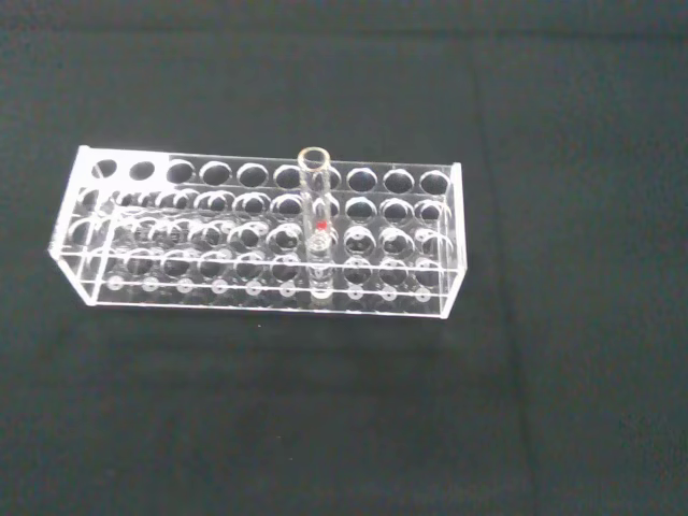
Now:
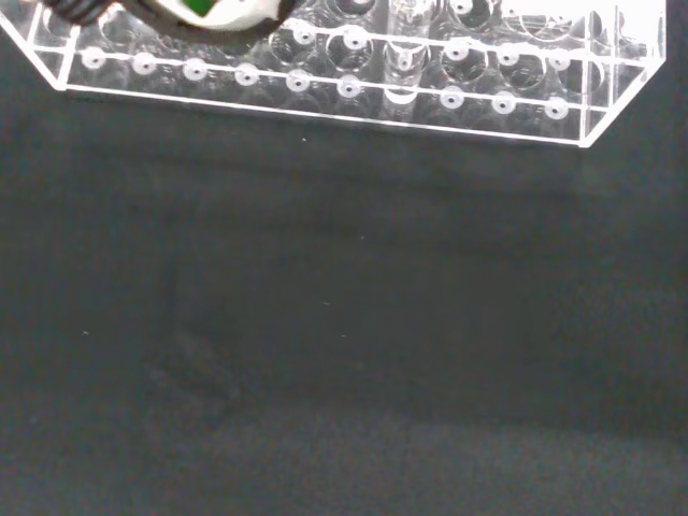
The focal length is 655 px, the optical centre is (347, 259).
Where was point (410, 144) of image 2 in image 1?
[330, 324]
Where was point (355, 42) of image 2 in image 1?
[289, 262]
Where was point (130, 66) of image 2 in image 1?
[141, 287]
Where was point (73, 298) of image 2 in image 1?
[103, 448]
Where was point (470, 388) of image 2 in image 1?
[381, 488]
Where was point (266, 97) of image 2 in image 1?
[232, 299]
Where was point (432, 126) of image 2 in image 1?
[345, 311]
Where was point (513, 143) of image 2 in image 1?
[400, 319]
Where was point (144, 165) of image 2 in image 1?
[151, 352]
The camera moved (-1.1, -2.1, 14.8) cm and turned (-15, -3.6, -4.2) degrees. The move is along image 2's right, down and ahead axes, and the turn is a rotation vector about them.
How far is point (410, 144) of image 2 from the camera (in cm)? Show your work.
Match in image 1: (330, 324)
Lens distortion: small
Corrected for the turn = (330, 324) rotated by (15, 3.6, 4.2) degrees = (373, 152)
Shift in x = 373 − 410 = -37 px
Pixels from centre = 373 − 347 = 26 px
Depth = (focal length × move right − pixels from centre × move ahead) / shift = (655 × (-1.1) − 26 × 14.8) / (-37) = (-720.5 − 384.8) / (-37) = -1105.3 / (-37) = 29.9 cm
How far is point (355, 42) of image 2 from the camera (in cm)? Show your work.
Match in image 1: (289, 262)
Lens distortion: small
Corrected for the turn = (289, 262) rotated by (15, 3.6, 4.2) degrees = (336, 84)
Shift in y = 84 − 42 = 42 px
Pixels from centre = 84 − 259 = -175 px
Depth = (focal length × move down − pixels from centre × move ahead) / shift = (655 × (-2.1) − (-175) × 14.8) / 42 = (-1375.5 − (-2590)) / 42 = 1214.5 / 42 = 28.9 cm
